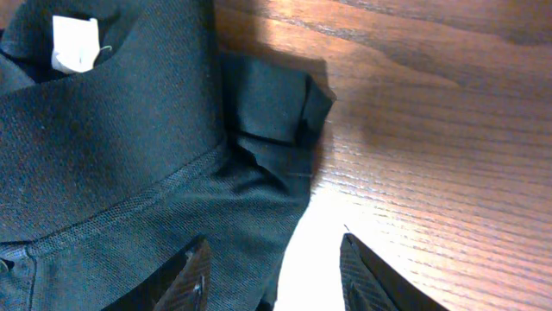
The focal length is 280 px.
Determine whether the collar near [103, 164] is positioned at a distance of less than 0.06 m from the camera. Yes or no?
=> no
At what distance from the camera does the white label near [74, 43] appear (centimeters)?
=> Looks like 16.3 cm.
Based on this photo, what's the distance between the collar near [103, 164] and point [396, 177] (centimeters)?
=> Straight line: 13.5 cm.
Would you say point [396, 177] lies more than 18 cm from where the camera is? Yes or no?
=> no
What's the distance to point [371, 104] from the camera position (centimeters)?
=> About 13.2 cm.
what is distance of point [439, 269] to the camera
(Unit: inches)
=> I'd say 5.2 in.
